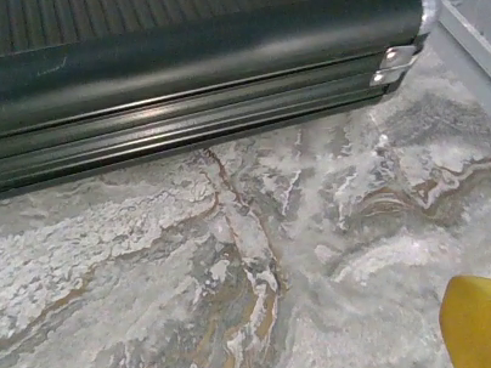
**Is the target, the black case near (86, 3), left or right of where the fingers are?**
I'm going with left.

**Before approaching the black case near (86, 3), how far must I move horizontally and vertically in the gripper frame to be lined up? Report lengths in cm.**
Move the gripper 4.1 cm left and 4.1 cm up.

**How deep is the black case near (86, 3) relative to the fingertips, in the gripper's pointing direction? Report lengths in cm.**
9.2 cm ahead.

